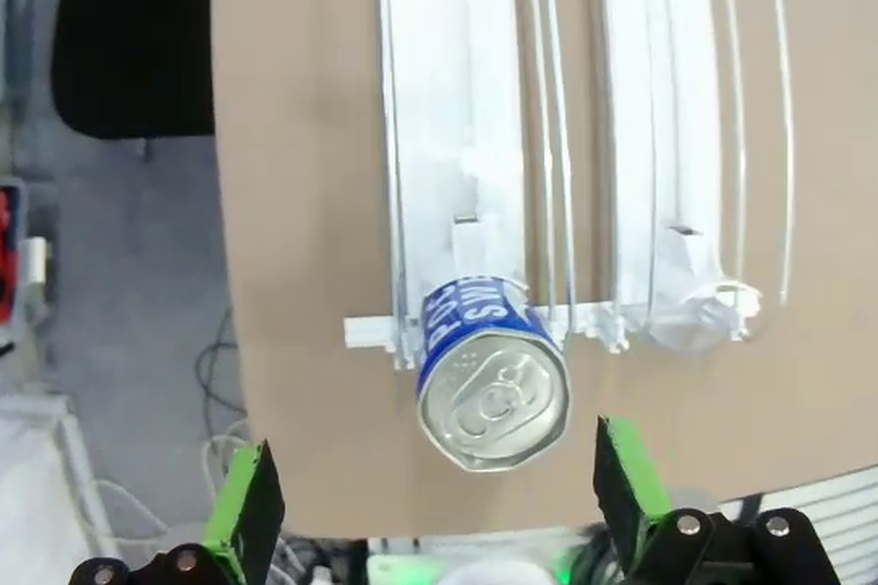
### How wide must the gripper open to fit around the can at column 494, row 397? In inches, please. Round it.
Approx. 2 inches.

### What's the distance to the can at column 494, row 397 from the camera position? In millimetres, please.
Approx. 188 millimetres.

